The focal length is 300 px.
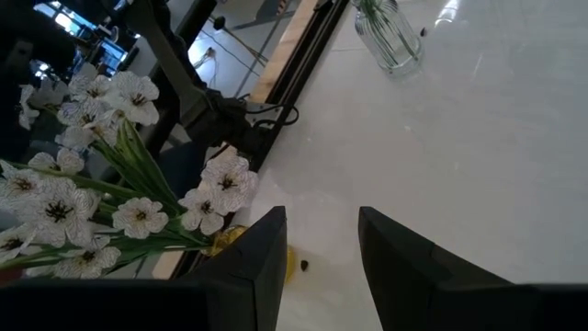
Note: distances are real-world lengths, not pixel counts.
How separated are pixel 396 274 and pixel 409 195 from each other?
0.982 ft

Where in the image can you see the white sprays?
(129, 207)

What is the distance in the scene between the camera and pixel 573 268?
23.8 centimetres

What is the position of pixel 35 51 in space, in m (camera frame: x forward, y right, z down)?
(0.239, -0.211, -0.093)

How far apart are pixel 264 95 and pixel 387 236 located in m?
0.609

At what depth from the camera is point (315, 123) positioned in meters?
0.520

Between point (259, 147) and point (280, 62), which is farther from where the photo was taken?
point (280, 62)

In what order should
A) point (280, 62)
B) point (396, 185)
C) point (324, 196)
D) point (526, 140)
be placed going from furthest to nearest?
point (280, 62)
point (324, 196)
point (396, 185)
point (526, 140)

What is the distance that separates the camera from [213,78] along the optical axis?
314.6 cm

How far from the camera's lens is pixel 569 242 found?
0.246 meters

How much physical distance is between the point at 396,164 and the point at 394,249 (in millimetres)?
326

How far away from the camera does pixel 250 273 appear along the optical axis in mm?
60

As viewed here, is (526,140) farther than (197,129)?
No

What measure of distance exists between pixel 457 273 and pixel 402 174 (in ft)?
1.069

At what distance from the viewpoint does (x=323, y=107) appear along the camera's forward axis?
52.6cm

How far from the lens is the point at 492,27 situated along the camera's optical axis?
37.5 cm

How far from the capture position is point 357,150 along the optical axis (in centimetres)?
43.5

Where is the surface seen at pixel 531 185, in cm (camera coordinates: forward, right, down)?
(27.9, 22.2, 1.7)
